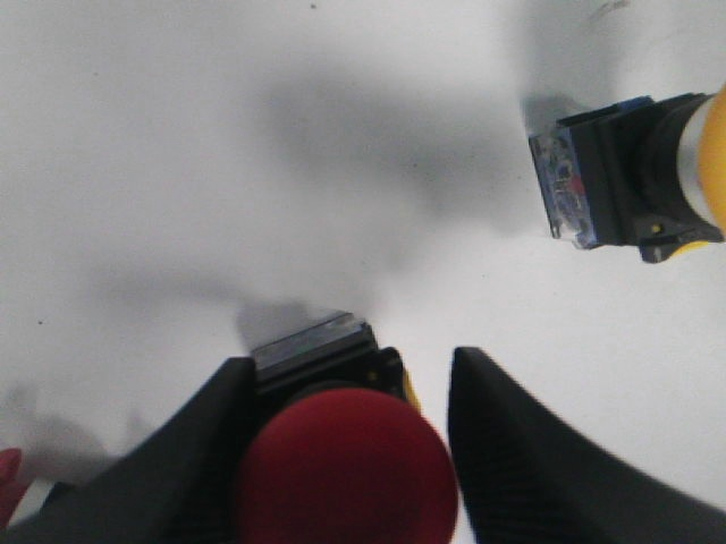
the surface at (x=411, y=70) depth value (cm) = 17.1
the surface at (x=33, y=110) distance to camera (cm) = 15.8
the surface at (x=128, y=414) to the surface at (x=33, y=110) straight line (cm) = 9.2
